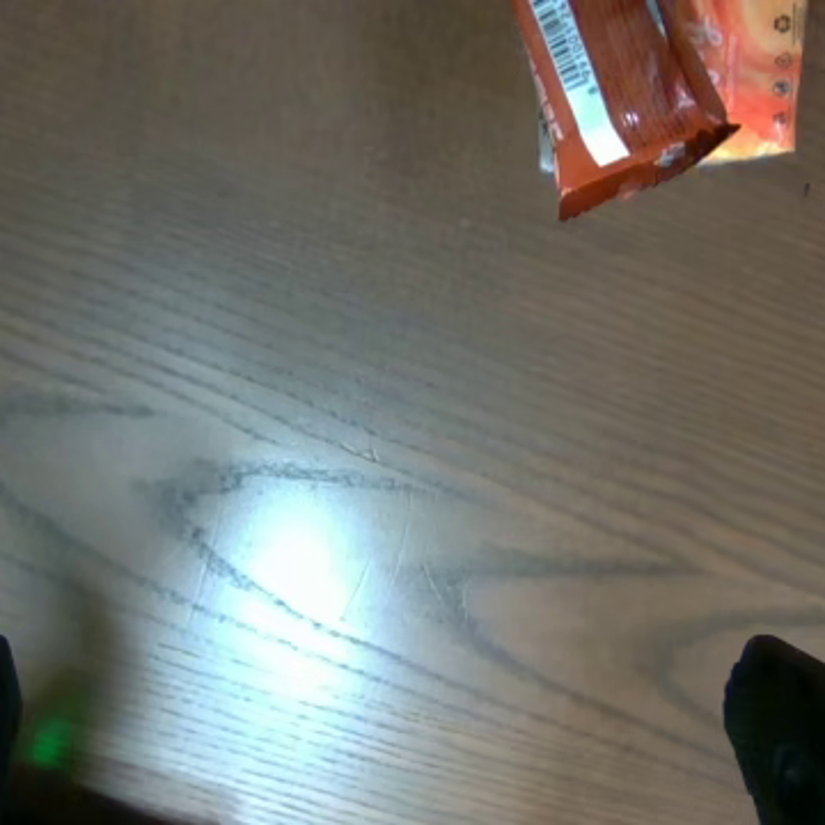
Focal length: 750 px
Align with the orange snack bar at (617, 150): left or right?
That's right.
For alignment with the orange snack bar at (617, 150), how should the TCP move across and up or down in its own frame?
You'd move 68 millimeters right and 48 millimeters up.
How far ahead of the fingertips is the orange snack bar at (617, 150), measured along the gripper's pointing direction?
I'd say 141 millimeters.
